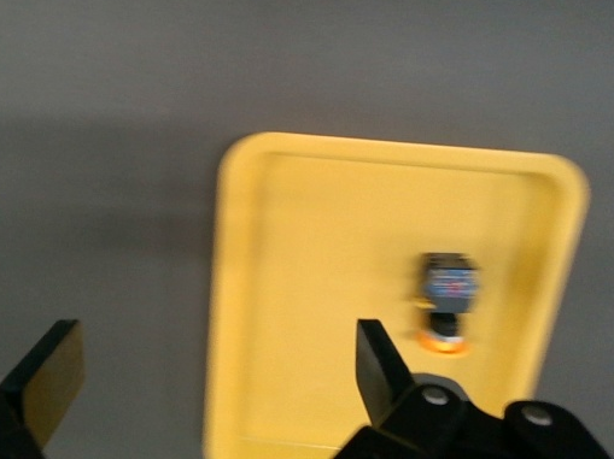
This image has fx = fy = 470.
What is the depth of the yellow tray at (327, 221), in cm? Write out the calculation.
Actual size ≈ 27.1 cm
Edges: (213, 294), (553, 315)
Size in pixels = √((553 - 213)² + (315 - 294)²) = 341 px
Distance from the camera = focal length · actual size / size in pixels = 470 · 27.1 / 341 = 37.4 cm
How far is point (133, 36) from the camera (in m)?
0.356
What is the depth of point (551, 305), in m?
0.364
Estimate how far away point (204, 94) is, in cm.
36.4
